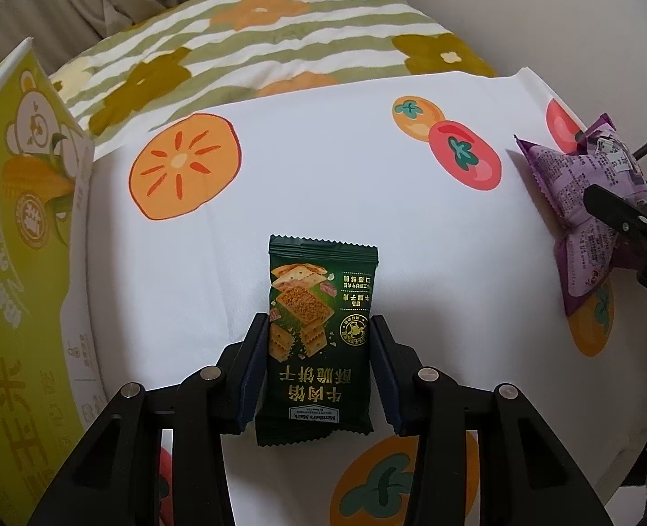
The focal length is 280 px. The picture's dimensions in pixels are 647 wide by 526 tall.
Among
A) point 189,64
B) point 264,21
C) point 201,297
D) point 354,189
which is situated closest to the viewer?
point 201,297

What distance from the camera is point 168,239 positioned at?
144mm

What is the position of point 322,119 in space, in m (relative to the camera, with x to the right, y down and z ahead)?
(0.000, -0.096, 0.169)

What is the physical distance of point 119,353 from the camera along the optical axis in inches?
4.74

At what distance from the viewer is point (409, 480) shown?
0.11 m

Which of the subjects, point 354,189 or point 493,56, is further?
point 493,56

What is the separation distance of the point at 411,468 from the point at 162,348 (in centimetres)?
14.5

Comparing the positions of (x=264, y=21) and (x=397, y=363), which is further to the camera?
(x=264, y=21)

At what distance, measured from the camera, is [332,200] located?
0.15 m

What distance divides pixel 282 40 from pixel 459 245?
26.03 inches

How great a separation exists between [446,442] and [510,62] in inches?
36.92

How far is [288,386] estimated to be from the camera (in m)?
0.10

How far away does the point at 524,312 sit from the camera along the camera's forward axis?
0.458 feet

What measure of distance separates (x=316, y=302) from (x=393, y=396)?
0.05 m

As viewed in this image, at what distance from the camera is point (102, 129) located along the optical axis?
0.40 meters

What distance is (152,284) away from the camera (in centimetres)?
13.5

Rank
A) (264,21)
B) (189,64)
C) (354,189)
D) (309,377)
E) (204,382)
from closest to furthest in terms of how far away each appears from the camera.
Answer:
1. (204,382)
2. (309,377)
3. (354,189)
4. (189,64)
5. (264,21)

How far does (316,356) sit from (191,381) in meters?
0.05

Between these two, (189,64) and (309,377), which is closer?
(309,377)

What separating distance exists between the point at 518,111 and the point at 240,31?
0.71 m

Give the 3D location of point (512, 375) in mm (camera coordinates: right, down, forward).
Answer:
(113, 68, 127)

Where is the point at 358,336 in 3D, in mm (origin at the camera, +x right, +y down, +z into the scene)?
(14, 28, 104)

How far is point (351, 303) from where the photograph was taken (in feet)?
0.35
